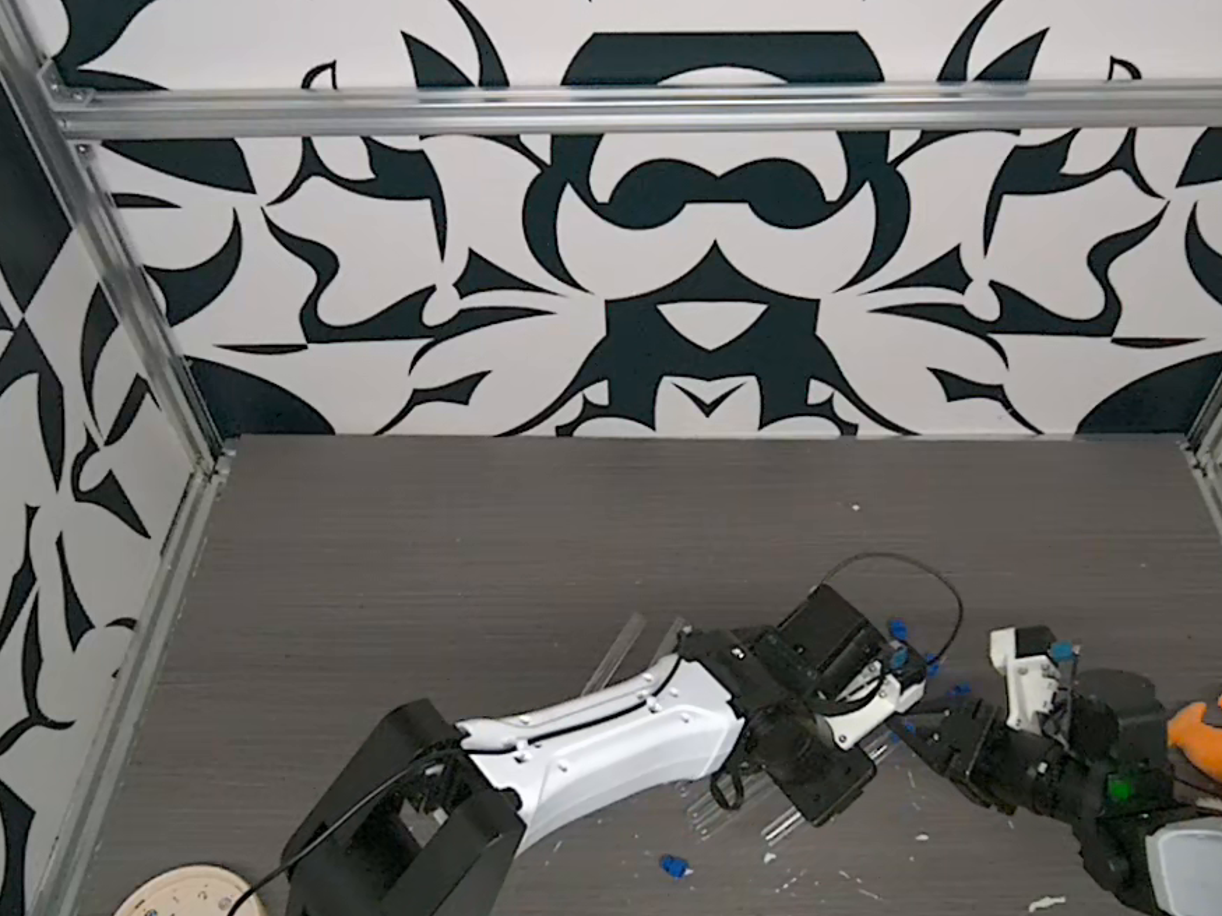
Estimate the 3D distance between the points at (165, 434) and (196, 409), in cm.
5.0
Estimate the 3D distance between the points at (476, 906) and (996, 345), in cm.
93.4
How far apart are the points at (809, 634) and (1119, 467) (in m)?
0.71
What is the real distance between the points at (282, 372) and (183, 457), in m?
0.17
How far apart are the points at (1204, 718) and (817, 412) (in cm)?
53.3
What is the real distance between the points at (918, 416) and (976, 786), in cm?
58.6
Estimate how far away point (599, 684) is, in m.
1.02
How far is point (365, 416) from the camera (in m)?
1.27
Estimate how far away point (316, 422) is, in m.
1.27
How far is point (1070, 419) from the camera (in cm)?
128.8
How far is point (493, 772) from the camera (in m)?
0.51
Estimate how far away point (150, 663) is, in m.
1.09
